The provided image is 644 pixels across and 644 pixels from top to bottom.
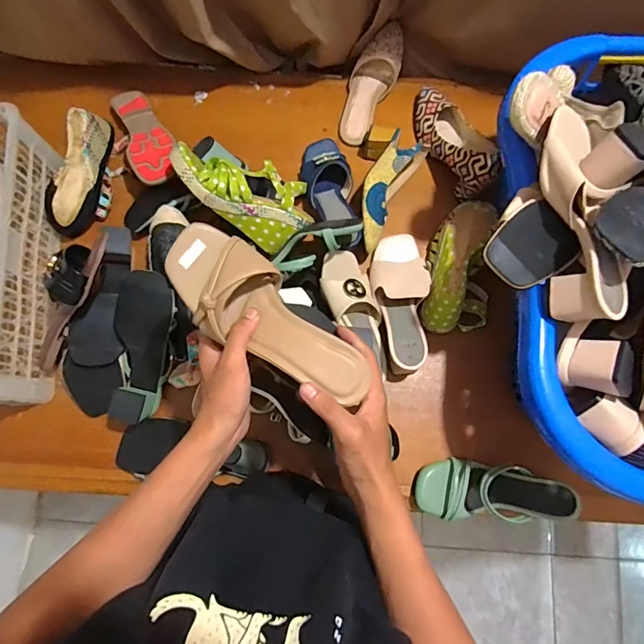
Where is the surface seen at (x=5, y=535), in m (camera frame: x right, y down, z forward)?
(-0.874, 0.589, 1.185)

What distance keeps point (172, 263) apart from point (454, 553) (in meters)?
1.289

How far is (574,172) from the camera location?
44.9 centimetres

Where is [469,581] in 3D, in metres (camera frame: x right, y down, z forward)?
(0.456, 0.802, 1.333)

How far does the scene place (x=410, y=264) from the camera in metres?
0.713

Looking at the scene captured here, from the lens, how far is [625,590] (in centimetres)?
133.5

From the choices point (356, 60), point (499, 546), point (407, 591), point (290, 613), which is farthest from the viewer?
point (499, 546)

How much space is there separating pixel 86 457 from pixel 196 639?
48.8 cm

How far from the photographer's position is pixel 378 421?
409 mm

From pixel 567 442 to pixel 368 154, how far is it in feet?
1.828

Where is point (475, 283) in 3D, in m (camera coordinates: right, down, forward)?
(0.259, -0.065, 0.726)

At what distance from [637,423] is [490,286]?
30.7 centimetres

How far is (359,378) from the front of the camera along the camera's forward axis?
15.91 inches

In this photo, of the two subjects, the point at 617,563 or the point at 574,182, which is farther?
the point at 617,563

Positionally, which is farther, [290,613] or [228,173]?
[228,173]

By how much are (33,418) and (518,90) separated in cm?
80.7

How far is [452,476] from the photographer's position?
648mm

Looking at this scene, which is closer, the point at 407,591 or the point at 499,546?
the point at 407,591

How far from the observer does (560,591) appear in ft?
4.363

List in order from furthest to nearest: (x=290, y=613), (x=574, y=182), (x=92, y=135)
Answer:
(x=92, y=135) > (x=574, y=182) > (x=290, y=613)

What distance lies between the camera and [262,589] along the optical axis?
1.029 feet

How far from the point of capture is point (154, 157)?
70.5 centimetres

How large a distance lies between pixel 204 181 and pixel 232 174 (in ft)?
0.140
